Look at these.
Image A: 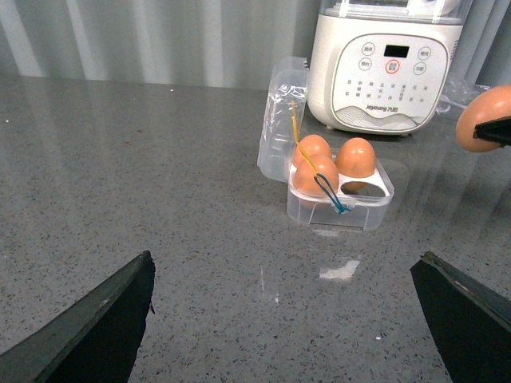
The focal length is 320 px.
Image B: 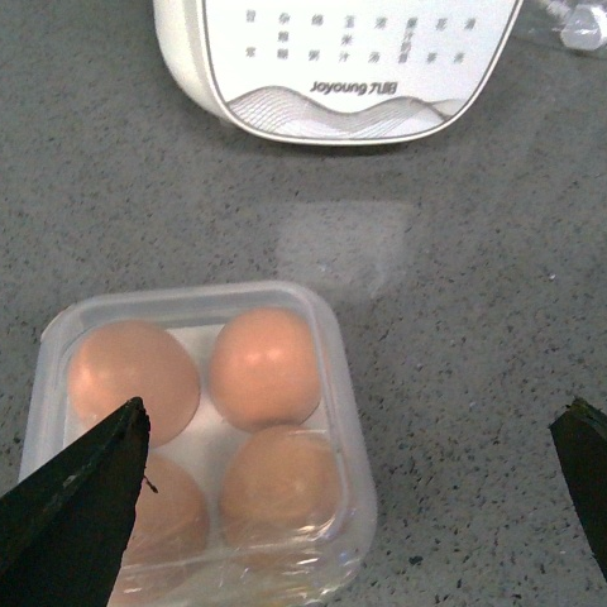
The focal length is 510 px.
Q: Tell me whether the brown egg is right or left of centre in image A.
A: Right
